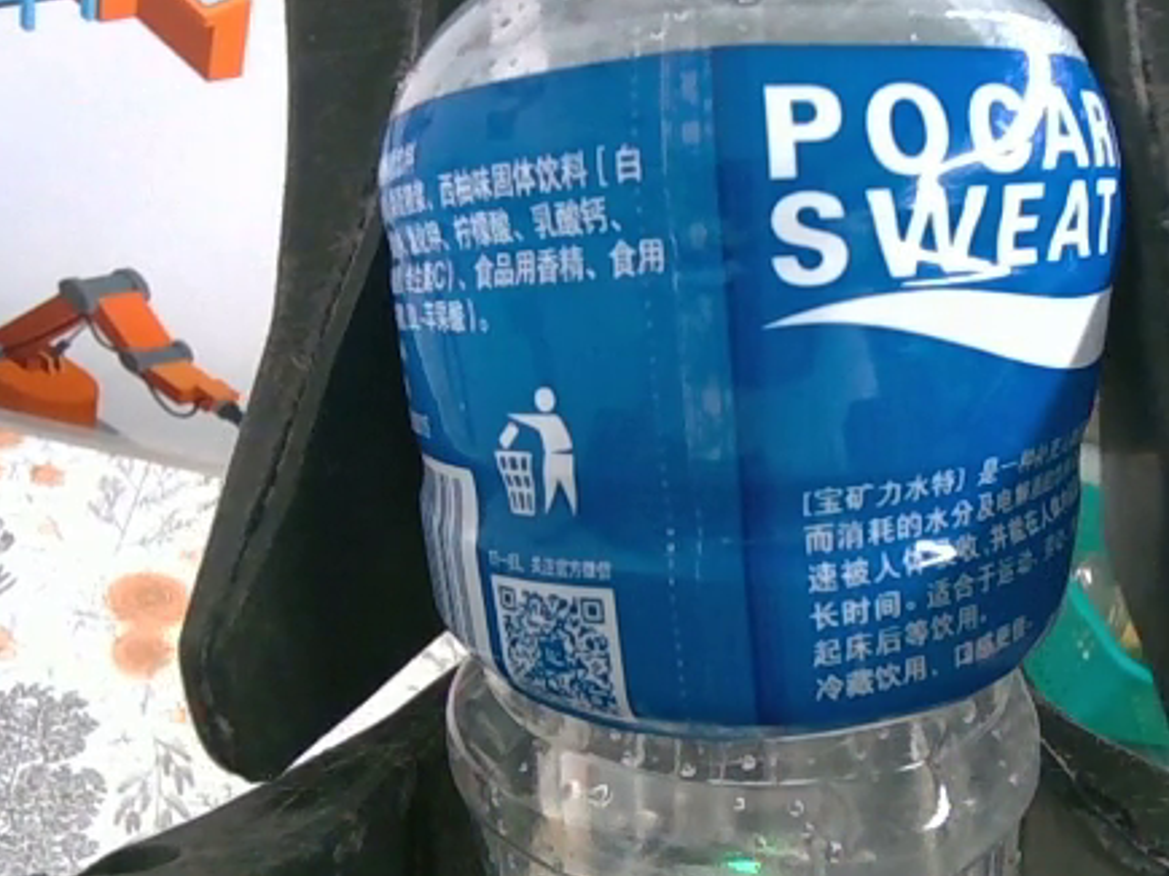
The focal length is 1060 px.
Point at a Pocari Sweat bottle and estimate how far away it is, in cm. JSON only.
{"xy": [753, 178], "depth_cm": 6.9}
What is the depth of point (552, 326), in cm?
7.4
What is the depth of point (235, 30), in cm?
60.4
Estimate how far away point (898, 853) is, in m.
0.086
